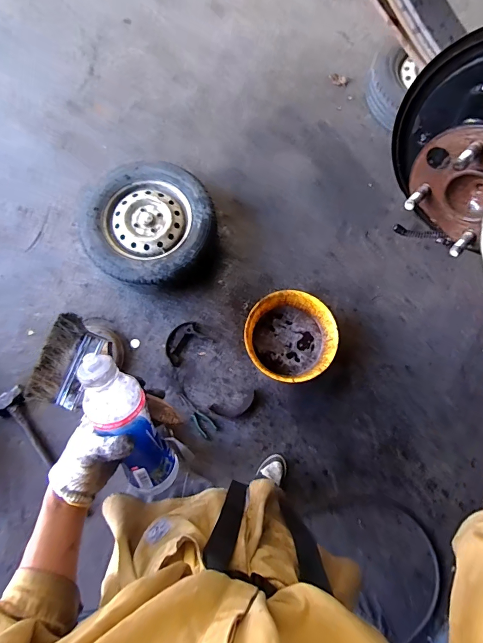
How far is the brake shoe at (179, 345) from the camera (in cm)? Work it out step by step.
Edge pixels: (196, 322), (171, 364)
Physical size parallel to the image plane: about 20.3 cm
Size in the image = sqrt((196 - 171)^2 + (364 - 322)^2) = 49 px
Focal length: about 360 px
Distance from the camera = focal length * physical size / size in the image = 360 * 20.3 / 49 = 149.1 cm
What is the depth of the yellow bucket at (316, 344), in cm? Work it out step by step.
Edge pixels: (243, 336), (339, 336)
Physical size parallel to the image plane: about 38.6 cm
Size in the image = 339 - 243 = 96 px
Distance from the camera = focal length * physical size / size in the image = 360 * 38.6 / 96 = 144.8 cm
